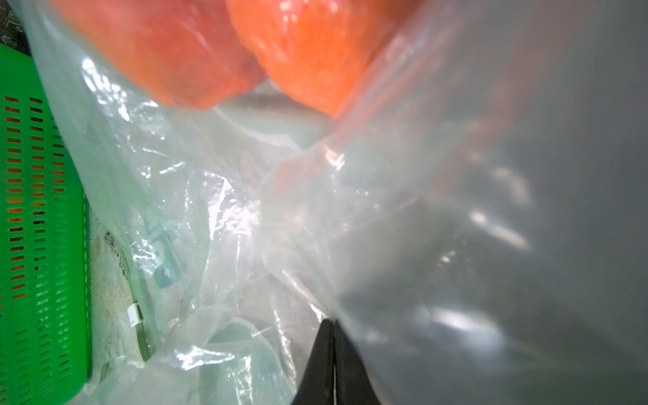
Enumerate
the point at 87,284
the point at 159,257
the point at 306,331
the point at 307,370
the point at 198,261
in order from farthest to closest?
the point at 87,284
the point at 159,257
the point at 198,261
the point at 306,331
the point at 307,370

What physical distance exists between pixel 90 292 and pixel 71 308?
0.054ft

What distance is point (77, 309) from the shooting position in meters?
0.21

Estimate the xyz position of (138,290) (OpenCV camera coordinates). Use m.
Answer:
(-0.144, 0.063, 0.172)

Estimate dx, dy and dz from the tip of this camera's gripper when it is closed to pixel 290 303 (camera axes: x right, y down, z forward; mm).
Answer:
(-20, -4, 16)

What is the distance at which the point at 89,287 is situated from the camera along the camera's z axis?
0.22 meters

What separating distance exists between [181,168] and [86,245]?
18.7cm

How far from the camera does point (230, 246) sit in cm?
11.7

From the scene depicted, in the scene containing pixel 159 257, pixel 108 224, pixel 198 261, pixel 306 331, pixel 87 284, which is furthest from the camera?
pixel 87 284

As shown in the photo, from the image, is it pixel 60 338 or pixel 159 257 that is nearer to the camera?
pixel 159 257

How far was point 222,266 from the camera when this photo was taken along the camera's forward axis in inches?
4.83

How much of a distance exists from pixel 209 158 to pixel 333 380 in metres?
0.10

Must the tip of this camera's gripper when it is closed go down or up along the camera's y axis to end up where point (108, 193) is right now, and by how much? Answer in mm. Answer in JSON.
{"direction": "up", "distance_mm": 56}

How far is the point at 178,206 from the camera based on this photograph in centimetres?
13.1

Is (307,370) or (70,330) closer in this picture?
(307,370)

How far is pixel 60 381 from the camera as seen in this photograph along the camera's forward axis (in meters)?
0.21

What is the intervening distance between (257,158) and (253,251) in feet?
0.14

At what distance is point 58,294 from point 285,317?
0.786ft

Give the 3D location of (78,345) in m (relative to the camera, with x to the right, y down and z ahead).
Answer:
(-0.238, 0.128, 0.216)

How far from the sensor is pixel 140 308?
0.17 metres

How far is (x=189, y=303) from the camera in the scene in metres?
0.14

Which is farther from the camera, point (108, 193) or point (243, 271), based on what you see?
point (108, 193)

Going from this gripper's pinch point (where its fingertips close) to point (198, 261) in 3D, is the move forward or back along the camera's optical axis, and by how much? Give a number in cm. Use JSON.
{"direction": "forward", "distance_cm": 3.8}

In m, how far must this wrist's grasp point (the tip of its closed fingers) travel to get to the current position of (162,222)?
0.12

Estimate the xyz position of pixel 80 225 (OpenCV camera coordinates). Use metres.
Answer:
(-0.232, 0.022, 0.211)

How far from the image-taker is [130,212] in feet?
0.55

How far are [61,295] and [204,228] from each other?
0.20 m
